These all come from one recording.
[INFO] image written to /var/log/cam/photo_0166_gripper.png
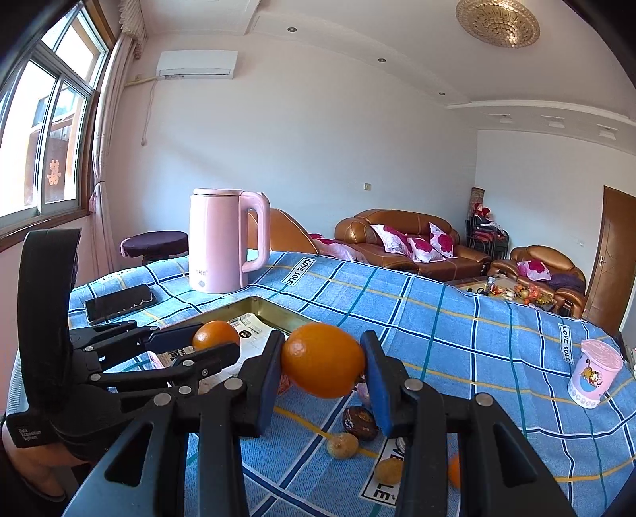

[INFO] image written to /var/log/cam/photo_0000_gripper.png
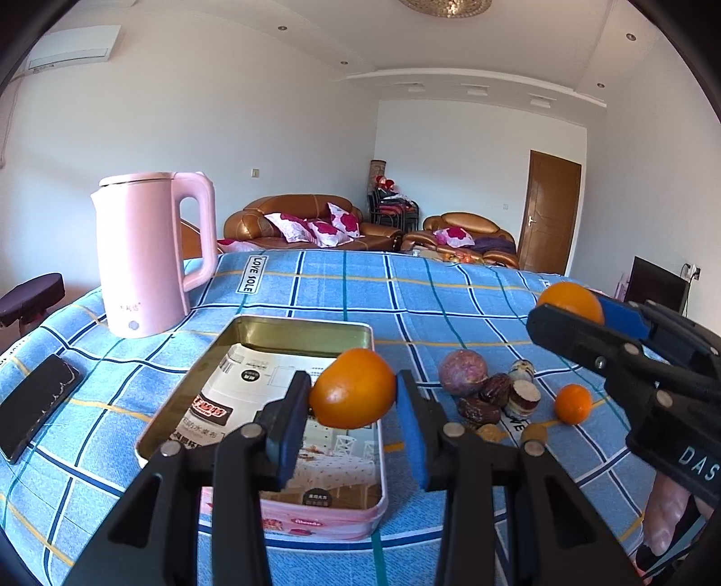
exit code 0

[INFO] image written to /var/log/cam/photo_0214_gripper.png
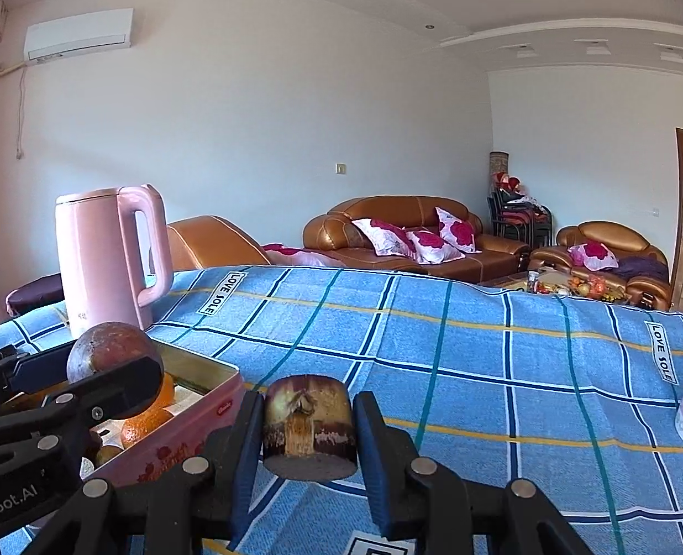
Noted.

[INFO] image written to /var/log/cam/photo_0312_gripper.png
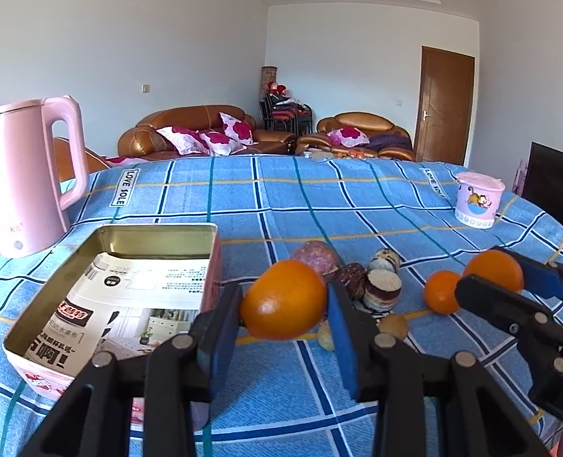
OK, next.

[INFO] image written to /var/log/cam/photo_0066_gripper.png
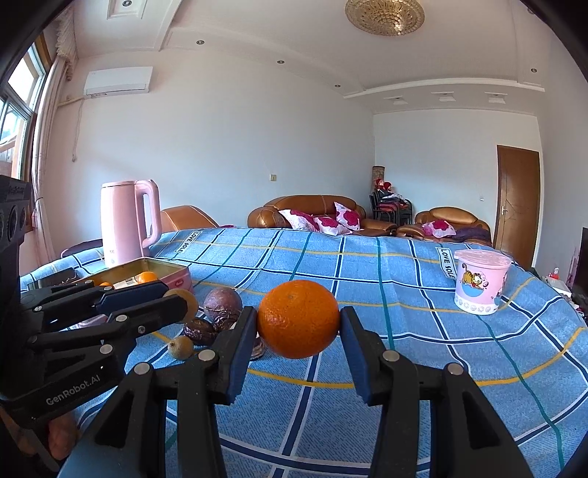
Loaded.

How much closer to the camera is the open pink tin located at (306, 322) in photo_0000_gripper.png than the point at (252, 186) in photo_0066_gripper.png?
2.43 metres
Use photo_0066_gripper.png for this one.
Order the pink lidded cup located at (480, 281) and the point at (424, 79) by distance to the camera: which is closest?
the pink lidded cup located at (480, 281)
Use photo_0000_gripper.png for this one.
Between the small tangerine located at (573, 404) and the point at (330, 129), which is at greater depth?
the point at (330, 129)
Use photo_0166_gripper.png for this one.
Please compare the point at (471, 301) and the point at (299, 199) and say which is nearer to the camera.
the point at (471, 301)
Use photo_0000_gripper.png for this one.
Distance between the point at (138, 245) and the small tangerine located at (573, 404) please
about 0.52 metres
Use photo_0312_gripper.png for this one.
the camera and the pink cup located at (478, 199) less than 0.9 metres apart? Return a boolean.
true
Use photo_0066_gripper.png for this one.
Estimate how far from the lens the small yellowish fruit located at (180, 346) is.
about 0.18 metres
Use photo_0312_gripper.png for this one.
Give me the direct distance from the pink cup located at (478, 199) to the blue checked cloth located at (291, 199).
about 0.33 metres
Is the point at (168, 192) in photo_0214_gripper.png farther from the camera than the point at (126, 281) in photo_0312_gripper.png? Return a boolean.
true
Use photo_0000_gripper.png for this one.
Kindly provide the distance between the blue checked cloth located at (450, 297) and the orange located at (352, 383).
about 0.39 metres
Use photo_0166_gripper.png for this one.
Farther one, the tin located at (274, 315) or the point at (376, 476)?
the tin located at (274, 315)
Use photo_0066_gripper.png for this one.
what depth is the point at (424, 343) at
about 0.21 metres
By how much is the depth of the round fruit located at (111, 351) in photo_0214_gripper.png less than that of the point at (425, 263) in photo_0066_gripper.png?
0.28 metres
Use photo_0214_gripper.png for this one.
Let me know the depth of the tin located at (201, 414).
about 0.20 metres
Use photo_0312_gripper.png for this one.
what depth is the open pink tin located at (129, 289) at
about 0.24 metres
